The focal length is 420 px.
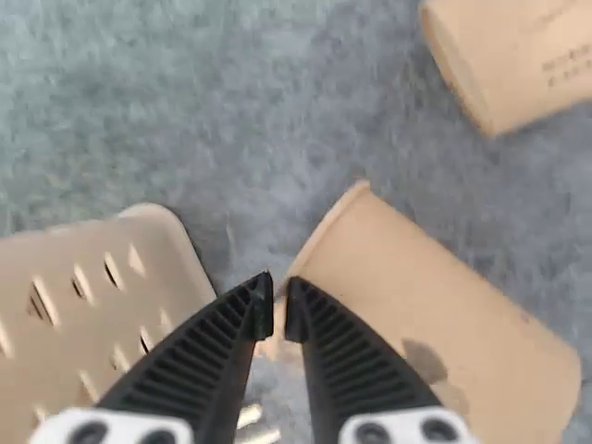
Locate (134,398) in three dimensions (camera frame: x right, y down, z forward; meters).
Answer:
(-0.033, 0.034, 0.081)

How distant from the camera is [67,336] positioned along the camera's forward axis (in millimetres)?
122

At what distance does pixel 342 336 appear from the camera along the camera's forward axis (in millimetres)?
103

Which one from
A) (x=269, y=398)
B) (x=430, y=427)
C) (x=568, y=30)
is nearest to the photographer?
(x=430, y=427)

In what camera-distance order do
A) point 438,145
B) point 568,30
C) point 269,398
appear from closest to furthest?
1. point 568,30
2. point 438,145
3. point 269,398

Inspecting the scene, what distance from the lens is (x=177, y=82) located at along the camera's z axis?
18.8cm

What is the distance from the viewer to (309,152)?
0.604 feet

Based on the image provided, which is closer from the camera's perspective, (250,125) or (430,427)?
(430,427)

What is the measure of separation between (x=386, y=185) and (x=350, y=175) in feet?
0.053

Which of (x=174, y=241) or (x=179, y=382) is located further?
(x=174, y=241)

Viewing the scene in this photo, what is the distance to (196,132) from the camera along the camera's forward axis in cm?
18.9

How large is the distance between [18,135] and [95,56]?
0.054m

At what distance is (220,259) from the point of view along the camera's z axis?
19.5cm

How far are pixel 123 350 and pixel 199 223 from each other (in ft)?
0.233

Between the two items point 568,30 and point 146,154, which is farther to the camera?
point 146,154

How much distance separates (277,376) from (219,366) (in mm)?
116

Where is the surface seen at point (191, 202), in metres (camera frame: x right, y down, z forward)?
(-0.053, -0.009, 0.193)

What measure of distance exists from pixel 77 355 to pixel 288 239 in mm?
95

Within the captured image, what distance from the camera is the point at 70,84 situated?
0.636 feet

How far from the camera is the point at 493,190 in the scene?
0.578 feet

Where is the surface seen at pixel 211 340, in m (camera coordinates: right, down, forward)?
(-0.022, 0.028, 0.099)

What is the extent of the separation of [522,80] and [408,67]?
0.059 meters

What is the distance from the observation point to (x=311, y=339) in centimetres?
10.3
